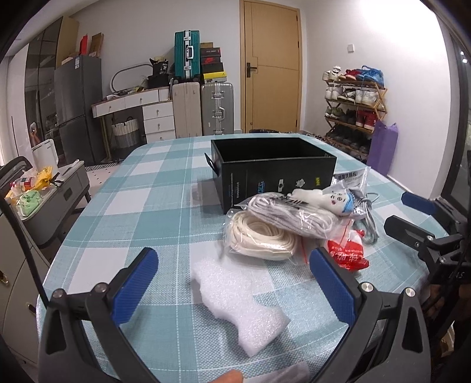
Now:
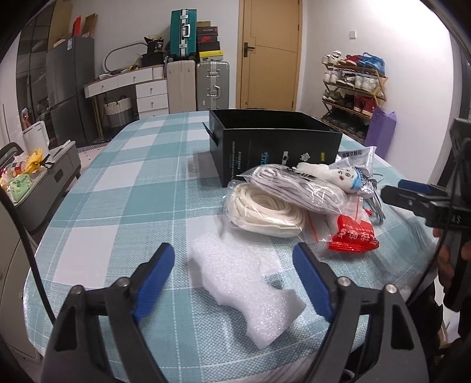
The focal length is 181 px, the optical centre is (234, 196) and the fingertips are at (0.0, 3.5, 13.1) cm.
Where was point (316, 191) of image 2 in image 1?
[305, 218]
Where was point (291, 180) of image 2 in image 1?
[283, 208]
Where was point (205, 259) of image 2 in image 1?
[204, 279]
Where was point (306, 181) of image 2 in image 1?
[297, 209]
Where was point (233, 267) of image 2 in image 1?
[228, 287]
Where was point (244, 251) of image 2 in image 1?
[238, 273]
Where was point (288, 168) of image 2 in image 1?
[282, 196]
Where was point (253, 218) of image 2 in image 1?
[248, 244]
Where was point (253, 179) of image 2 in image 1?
[249, 208]
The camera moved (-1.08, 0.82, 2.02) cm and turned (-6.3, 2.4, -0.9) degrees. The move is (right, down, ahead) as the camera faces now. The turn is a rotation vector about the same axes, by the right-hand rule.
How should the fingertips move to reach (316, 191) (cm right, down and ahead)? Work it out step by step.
In image 1: (305, 218)
Lens distortion: too large to triangulate
Estimated depth ~ 14.8 cm
Right of the camera ~ 7.2 cm
Down from the camera ~ -0.4 cm
From the fingertips = (right, down, depth) - fingertips = (7.2, -0.4, 14.8) - (0.0, 3.5, 13.1) = (7.2, -3.9, 1.7) cm
Between the fingers? no
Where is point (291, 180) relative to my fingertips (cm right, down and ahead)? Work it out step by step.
In image 1: (283, 208)
Lens distortion: too large to triangulate
Estimated depth ~ 15.8 cm
Right of the camera ~ 5.2 cm
Down from the camera ~ -1.4 cm
From the fingertips = (right, down, depth) - fingertips = (5.2, -1.4, 15.8) - (0.0, 3.5, 13.1) = (5.2, -4.9, 2.7) cm
Between the fingers? no
